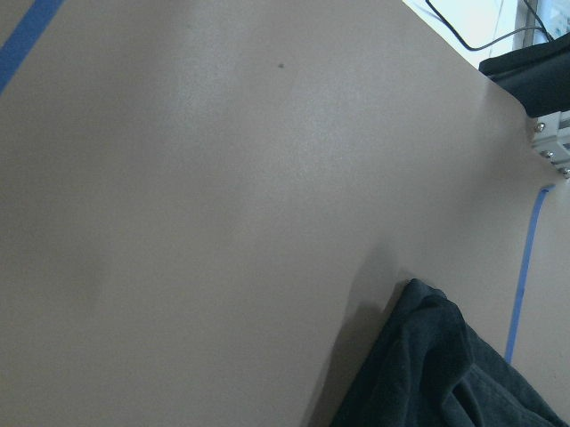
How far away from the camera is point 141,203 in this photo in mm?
214

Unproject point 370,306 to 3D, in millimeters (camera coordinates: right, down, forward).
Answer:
(57, 61, 280)

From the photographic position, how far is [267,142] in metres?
0.25

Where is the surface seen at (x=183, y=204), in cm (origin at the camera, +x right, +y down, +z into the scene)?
(-5.5, -0.6, 22.5)

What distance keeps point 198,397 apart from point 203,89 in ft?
0.56

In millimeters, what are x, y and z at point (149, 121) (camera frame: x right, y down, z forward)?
(-72, -50, 220)

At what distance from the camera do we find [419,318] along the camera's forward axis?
0.25m

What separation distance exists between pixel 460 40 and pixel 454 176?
0.28 metres

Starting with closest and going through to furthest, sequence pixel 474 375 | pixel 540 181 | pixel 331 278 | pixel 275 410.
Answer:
1. pixel 275 410
2. pixel 331 278
3. pixel 474 375
4. pixel 540 181

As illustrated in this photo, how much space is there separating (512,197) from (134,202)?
32.0 cm

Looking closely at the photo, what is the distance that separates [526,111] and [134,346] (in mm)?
400

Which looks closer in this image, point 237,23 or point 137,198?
point 137,198

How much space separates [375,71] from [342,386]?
0.22 metres

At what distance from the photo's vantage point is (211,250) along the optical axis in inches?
9.05

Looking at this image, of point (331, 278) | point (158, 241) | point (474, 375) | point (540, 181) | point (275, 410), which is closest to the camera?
point (158, 241)

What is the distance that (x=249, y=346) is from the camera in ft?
0.77

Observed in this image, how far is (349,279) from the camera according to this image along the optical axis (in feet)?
0.90

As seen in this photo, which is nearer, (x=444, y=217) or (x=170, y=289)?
(x=170, y=289)

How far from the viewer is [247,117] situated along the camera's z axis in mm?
249

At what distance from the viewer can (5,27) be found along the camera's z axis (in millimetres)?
192

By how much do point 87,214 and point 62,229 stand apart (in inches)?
0.51

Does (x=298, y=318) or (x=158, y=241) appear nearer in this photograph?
(x=158, y=241)

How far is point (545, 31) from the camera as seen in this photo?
56.8 cm
